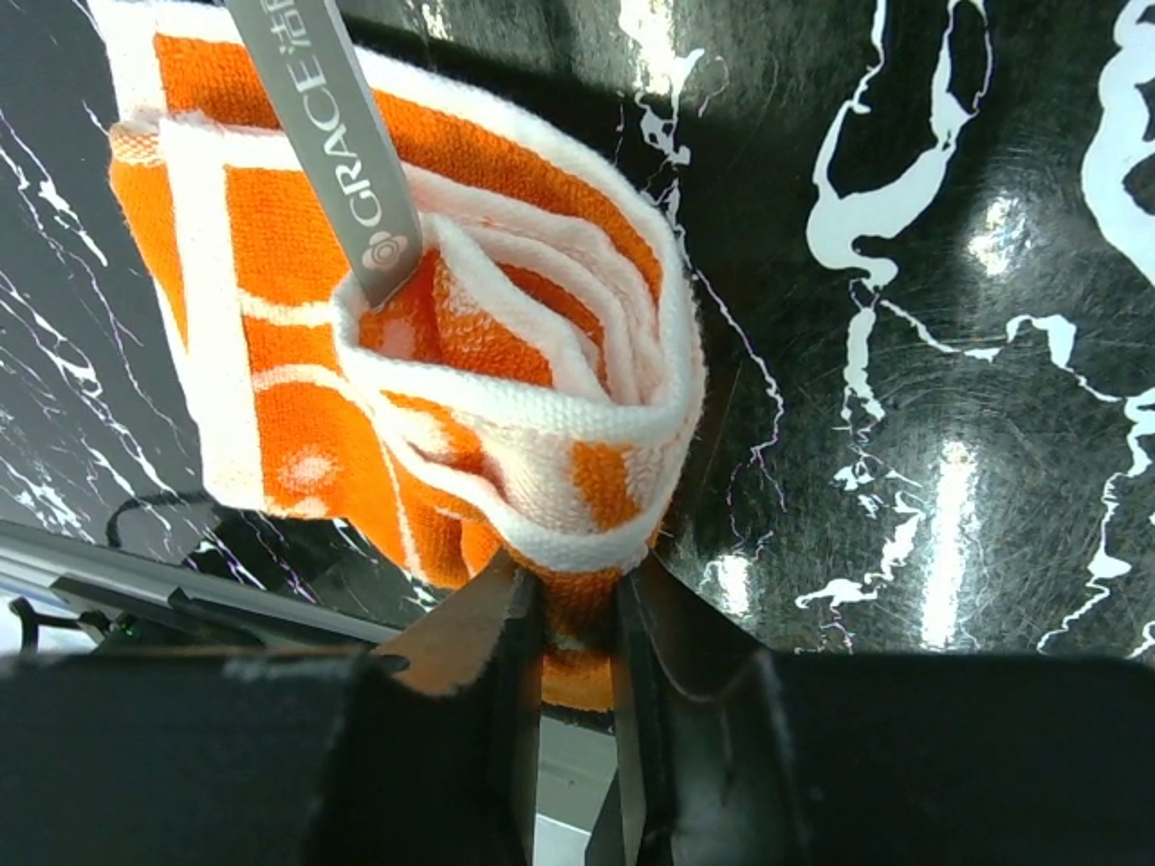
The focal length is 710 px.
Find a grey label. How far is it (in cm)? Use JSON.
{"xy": [298, 44], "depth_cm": 9.9}
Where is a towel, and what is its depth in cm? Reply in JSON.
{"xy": [511, 406], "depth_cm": 10.1}
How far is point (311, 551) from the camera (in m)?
0.294
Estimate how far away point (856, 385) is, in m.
0.141
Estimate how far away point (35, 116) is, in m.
0.183
